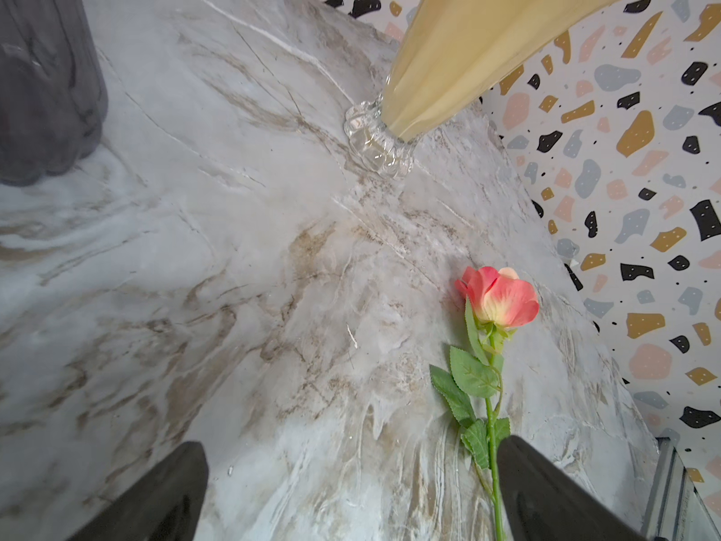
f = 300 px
Could you estimate how far the surface at (94, 450) is from the camera?
[A] 12.7 cm [B] 6.2 cm
[A]
Please identify which of the surface at (341, 25) and the surface at (248, 197) is nearest the camera.
[A] the surface at (248, 197) [B] the surface at (341, 25)
[A]
I'd like the distance from the camera to the surface at (258, 413).
[A] 9.3 cm [B] 57.9 cm [C] 17.1 cm [D] 31.5 cm
[C]
